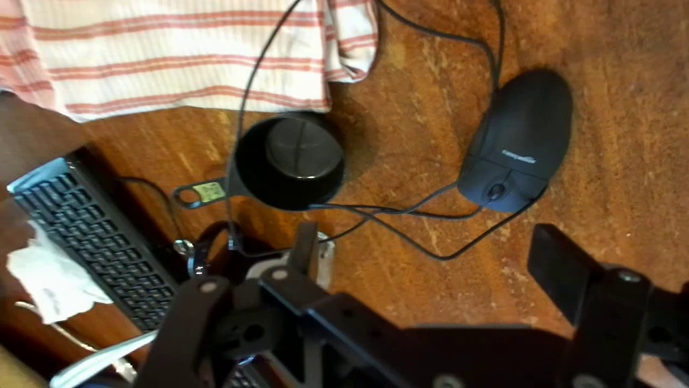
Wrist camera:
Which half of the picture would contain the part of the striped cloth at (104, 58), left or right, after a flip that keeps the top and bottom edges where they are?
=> right
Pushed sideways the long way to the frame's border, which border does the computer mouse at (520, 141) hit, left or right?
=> left
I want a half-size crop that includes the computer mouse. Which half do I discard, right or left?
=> left
